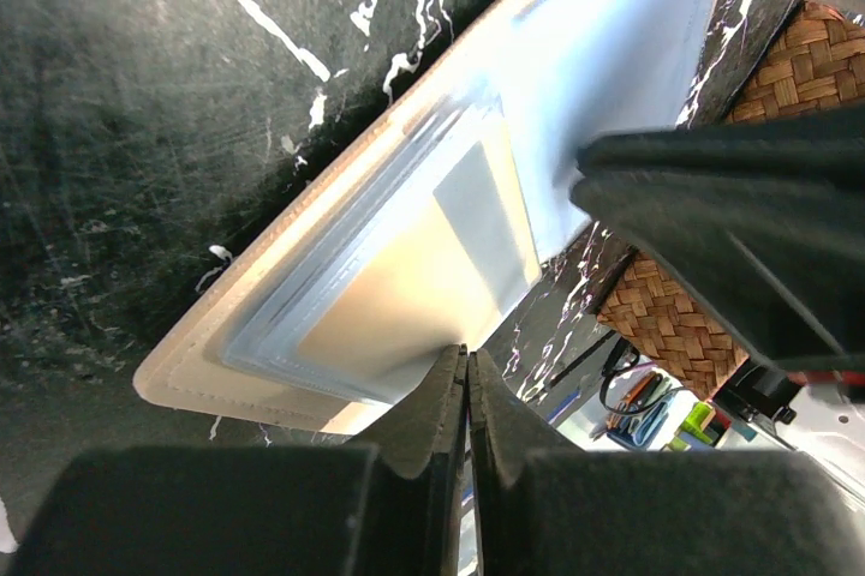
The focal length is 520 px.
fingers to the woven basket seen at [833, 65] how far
205 millimetres
